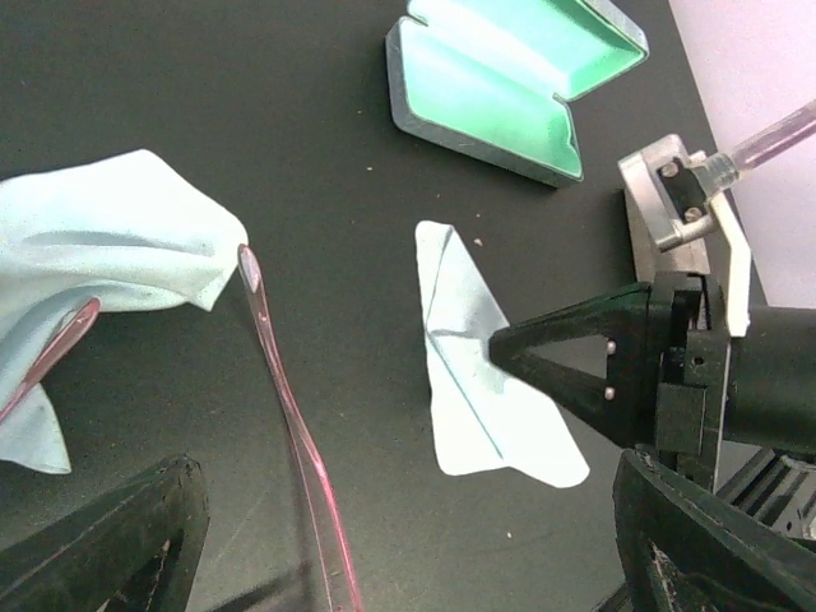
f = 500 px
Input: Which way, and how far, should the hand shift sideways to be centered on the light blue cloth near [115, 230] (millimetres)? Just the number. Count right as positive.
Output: -103
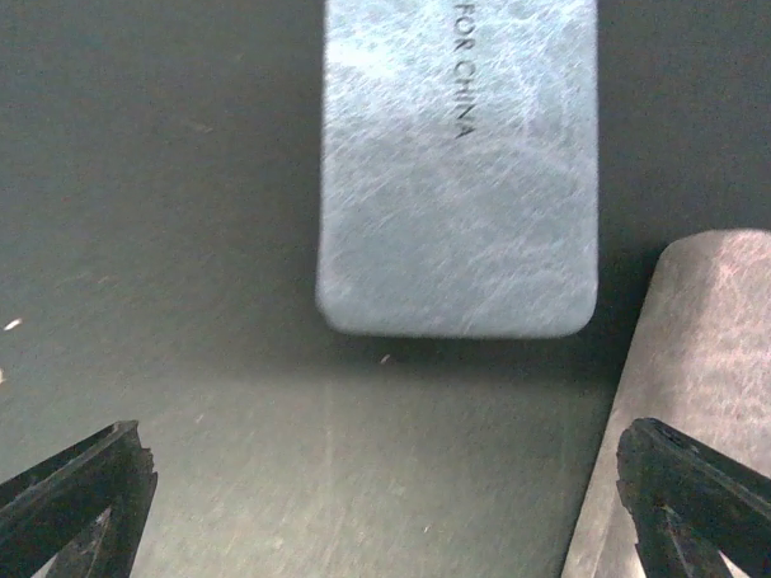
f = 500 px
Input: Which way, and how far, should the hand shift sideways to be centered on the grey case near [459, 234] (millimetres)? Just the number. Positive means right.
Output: +17
